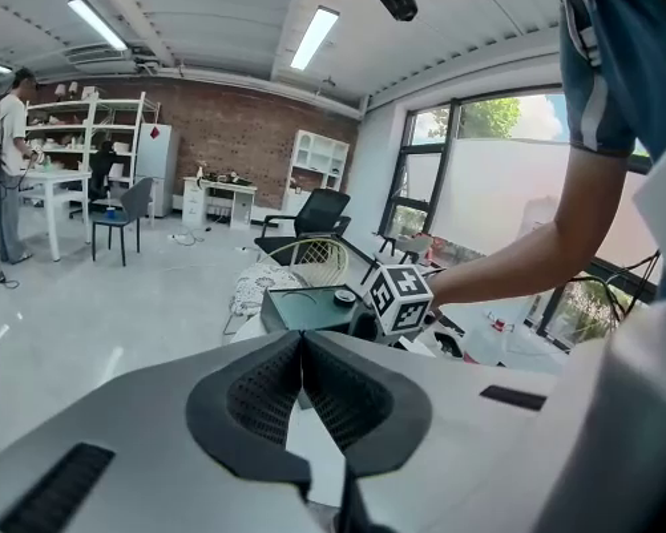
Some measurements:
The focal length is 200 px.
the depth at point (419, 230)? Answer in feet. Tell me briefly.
Roughly 10.4 feet from the viewpoint.

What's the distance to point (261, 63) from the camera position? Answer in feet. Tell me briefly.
About 7.5 feet from the camera.

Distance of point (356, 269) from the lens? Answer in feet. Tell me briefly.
Approximately 10.6 feet.

